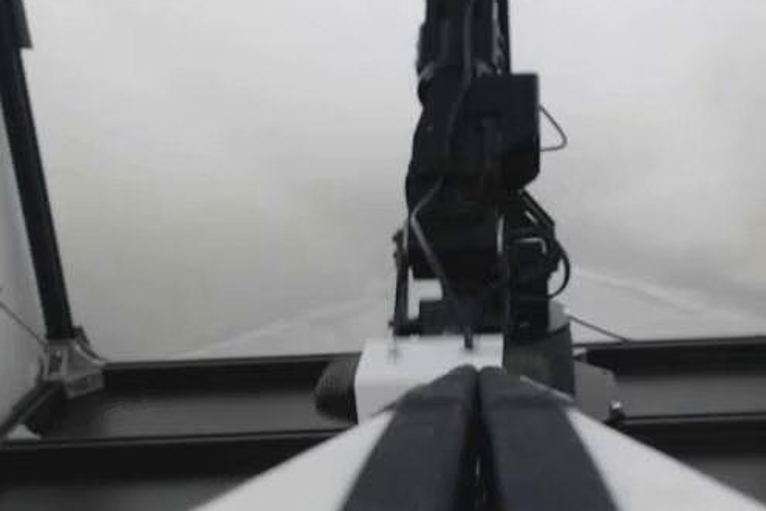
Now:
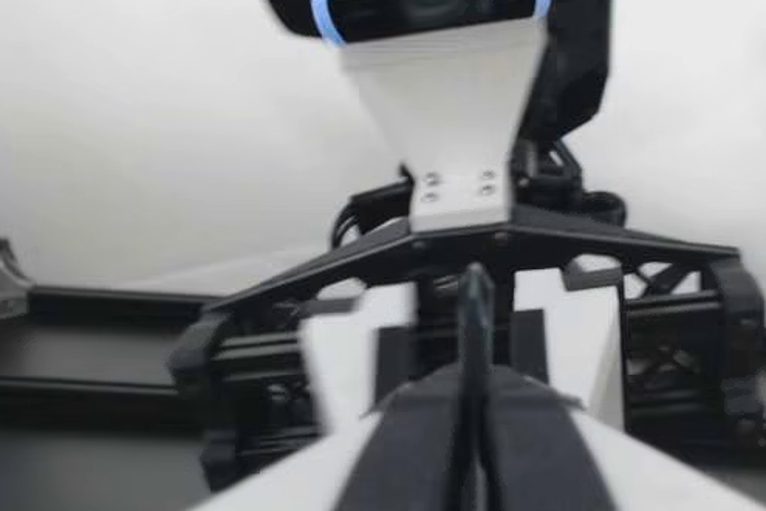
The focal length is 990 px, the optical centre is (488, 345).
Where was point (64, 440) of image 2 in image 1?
[152, 485]
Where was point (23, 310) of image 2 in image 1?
[100, 385]
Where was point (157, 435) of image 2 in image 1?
[227, 474]
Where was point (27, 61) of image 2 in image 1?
[86, 176]
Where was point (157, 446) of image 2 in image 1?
[228, 482]
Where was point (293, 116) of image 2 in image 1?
[311, 199]
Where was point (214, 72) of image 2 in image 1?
[242, 168]
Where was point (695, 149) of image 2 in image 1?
[655, 191]
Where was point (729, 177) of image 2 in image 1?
[687, 212]
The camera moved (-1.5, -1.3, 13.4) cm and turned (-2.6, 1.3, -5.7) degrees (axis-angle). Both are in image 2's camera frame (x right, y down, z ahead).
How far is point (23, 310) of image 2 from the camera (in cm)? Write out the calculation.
In image 1: (100, 385)
Lens distortion: small
Corrected for the turn = (100, 385) rotated by (2.6, -1.3, 5.7) degrees = (74, 300)
Shift in x = 74 - 23 = 51 px
Pixels from centre = 74 - 488 = -414 px
Depth = (focal length * move right - pixels from centre * move ahead) / shift = (990 * (-1.5) - (-414) * 13.4) / 51 = (-1485 - (-5547.6)) / 51 = 4062.6 / 51 = 79.7 cm
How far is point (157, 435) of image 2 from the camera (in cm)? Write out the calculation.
In image 1: (227, 474)
Lens distortion: small
Corrected for the turn = (227, 474) rotated by (2.6, -1.3, 5.7) degrees = (195, 402)
Shift in x = 195 - 157 = 38 px
Pixels from centre = 195 - 488 = -293 px
Depth = (focal length * move right - pixels from centre * move ahead) / shift = (990 * (-1.5) - (-293) * 13.4) / 38 = (-1485 - (-3926.2)) / 38 = 2441.2 / 38 = 64.2 cm
